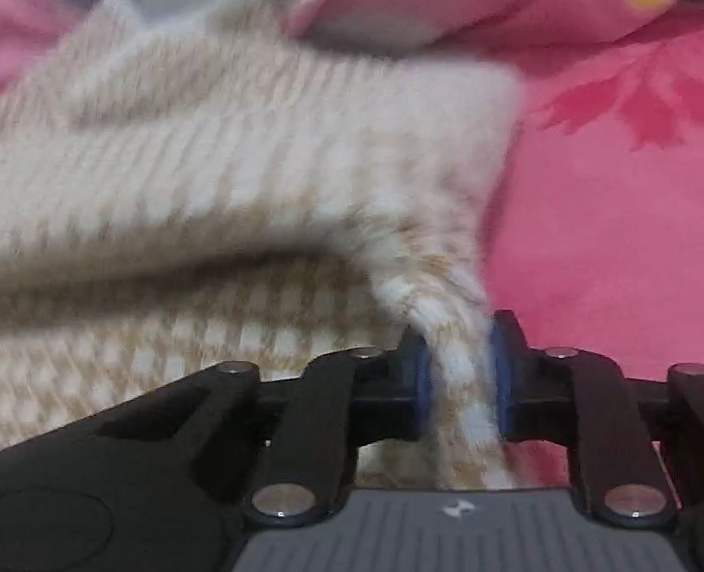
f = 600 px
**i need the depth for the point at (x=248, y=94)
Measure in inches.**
13.3

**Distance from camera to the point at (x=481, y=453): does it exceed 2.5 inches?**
yes

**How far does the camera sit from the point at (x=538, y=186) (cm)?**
26.3

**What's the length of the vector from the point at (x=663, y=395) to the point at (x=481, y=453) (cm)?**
3.8

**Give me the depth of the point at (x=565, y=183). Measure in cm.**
26.1

